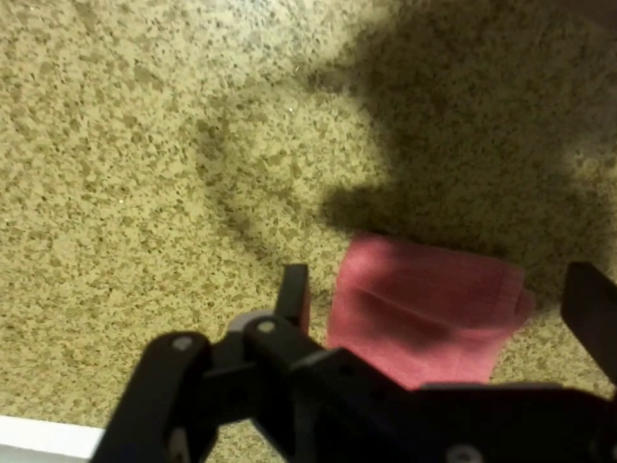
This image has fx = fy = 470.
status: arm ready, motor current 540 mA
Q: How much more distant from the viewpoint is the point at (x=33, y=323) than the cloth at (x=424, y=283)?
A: 5.6 centimetres
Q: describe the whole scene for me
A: A black gripper reaches in from the bottom of the frame over a speckled tan and brown surface. A folded reddish-pink cloth lies between its jaws, and a dark shadow falls across the upper right. A white strip shows at the lower left edge.
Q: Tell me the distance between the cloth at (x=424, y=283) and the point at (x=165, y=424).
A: 25.1 centimetres
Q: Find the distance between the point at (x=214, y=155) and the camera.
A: 30.6 centimetres
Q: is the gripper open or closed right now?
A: Open, jaws spread apart.
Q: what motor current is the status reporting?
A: The reported motor current is 540 mA.
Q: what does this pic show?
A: A black gripper is positioned over a folded reddish-pink cloth on a speckled tan surface.
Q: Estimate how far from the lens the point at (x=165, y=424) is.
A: 8.6 centimetres
